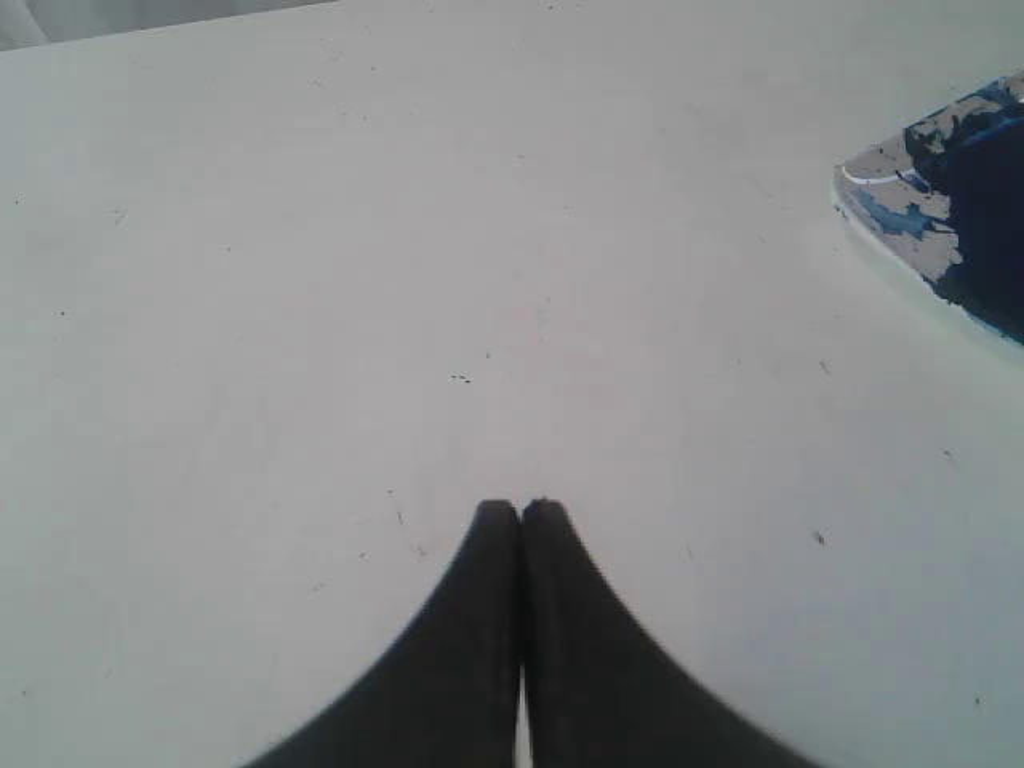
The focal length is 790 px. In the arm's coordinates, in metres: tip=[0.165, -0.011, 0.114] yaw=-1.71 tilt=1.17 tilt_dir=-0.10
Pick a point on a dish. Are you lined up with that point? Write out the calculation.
Dish: pixel (922, 208)
Going straight down, the gripper lands: below the picture
Error right in the picture: about 0.166 m
Error up in the picture: about 0.224 m
Picture right, in the arm's axes = (cos(yaw), sin(yaw)) = (cos(-1.71), sin(-1.71)) = (-0.139, -0.990)
Picture up, in the arm's axes = (-sin(yaw), cos(yaw)) = (0.990, -0.139)
Move = error right * picture right + error up * picture up = 0.166 * (-0.139, -0.990) + 0.224 * (0.990, -0.139) = (0.199, -0.195) m
Goal = tip + move = (0.165, -0.011) + (0.199, -0.195) = (0.364, -0.206) m
Distance to move = sqrt(0.199^2 + (-0.195)^2) = 0.279 m
Lined up (within 0.02 m)? 0.279 >= 0.02, so no
